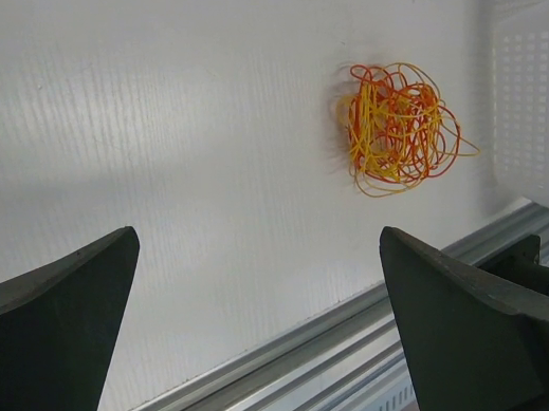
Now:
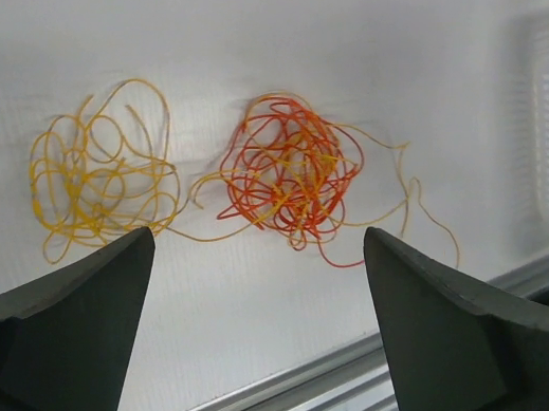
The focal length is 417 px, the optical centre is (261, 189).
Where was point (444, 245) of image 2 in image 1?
[413, 208]
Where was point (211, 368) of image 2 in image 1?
[180, 348]
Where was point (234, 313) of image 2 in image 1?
[205, 285]
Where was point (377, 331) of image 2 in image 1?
[353, 298]
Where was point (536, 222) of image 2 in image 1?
[492, 186]
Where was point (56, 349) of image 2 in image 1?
on the gripper
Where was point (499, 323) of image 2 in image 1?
on the gripper
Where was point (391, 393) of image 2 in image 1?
[364, 362]
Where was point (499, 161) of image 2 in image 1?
[462, 123]
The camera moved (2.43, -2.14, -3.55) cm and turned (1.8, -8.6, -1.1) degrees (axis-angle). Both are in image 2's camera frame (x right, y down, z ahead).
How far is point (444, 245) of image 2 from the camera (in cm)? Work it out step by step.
Match in image 1: (413, 208)
Lens distortion: small
With the camera's turn undone = (413, 208) rotated by (-1.8, 8.6, 1.1) degrees = (488, 227)
Parallax in x = 488 − 444 = 44 px
Pixels from centre = 488 − 261 = 227 px
Depth = (focal length × move right − pixels from centre × move ahead) / parallax = (417 × 2.43 − 227 × (-3.55)) / 44 = (1013.31 − (-805.85)) / 44 = 1819.16 / 44 = 41.3 cm
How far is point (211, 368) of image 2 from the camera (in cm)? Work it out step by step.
Match in image 1: (180, 348)
Lens distortion: small
With the camera's turn undone = (180, 348) rotated by (-1.8, 8.6, 1.1) degrees = (240, 359)
Parallax in x = 240 − 211 = 29 px
Pixels from centre = 240 − 261 = -21 px
Depth = (focal length × move right − pixels from centre × move ahead) / parallax = (417 × 2.43 − (-21) × (-3.55)) / 29 = (1013.31 − 74.55) / 29 = 938.76 / 29 = 32.4 cm
